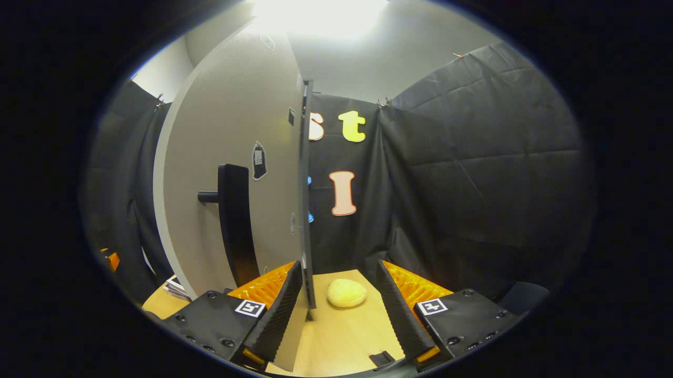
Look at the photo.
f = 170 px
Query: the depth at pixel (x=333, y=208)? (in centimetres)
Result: roughly 97.4 cm
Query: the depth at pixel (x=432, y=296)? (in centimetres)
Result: roughly 7.4 cm
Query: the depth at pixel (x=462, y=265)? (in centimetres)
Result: roughly 53.4 cm
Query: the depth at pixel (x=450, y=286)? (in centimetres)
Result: roughly 57.5 cm
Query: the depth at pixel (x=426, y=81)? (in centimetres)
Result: roughly 65.0 cm
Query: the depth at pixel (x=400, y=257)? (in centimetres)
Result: roughly 93.8 cm
